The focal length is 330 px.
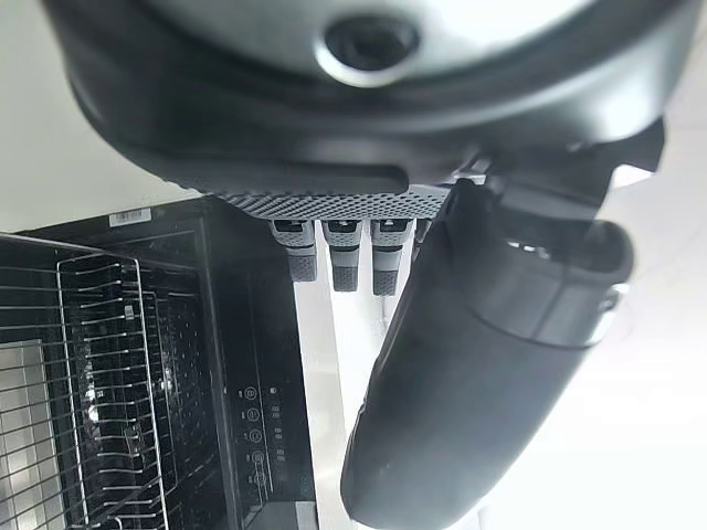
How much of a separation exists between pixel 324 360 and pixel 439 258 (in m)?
0.30

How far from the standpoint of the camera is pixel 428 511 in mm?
81

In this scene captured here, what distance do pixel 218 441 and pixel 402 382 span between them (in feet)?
1.34

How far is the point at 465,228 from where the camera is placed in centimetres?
5.9

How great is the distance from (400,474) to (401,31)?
0.279 ft

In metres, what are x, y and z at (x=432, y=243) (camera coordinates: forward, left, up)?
(0.065, -0.012, 0.007)

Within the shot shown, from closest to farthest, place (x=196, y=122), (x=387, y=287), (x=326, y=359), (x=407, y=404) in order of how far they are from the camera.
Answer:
(x=196, y=122) → (x=407, y=404) → (x=387, y=287) → (x=326, y=359)

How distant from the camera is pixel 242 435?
38.7 cm

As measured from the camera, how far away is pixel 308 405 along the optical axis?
1.148ft

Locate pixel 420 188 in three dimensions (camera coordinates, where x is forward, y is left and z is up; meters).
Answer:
(0.085, -0.013, 0.023)

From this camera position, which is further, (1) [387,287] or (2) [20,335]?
(2) [20,335]

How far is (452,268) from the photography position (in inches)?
2.39

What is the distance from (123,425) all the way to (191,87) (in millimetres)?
495

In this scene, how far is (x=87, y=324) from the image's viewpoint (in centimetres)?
40.4

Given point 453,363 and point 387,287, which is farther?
point 387,287

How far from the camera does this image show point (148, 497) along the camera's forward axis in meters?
0.40

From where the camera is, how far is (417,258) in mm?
68

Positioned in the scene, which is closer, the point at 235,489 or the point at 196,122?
the point at 196,122

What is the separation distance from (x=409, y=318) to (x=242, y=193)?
4.1cm

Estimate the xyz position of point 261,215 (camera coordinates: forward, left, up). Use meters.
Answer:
(0.115, 0.037, 0.022)

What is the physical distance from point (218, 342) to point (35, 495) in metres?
0.32

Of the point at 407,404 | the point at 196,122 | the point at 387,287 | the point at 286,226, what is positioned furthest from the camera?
the point at 387,287

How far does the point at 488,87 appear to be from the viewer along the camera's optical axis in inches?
1.80
